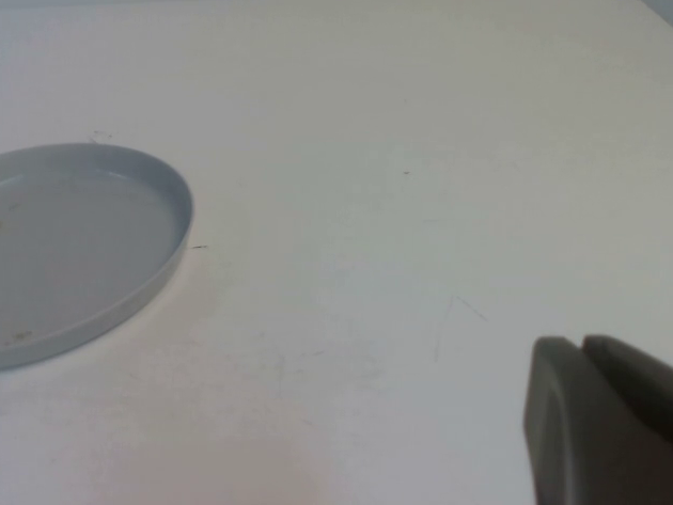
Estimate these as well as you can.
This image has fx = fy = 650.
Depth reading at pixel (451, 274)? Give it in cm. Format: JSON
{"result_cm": 36.3}

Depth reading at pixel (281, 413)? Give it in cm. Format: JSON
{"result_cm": 28.9}

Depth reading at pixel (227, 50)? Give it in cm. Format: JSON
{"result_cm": 61.6}

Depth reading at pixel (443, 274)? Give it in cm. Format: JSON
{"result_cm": 36.3}

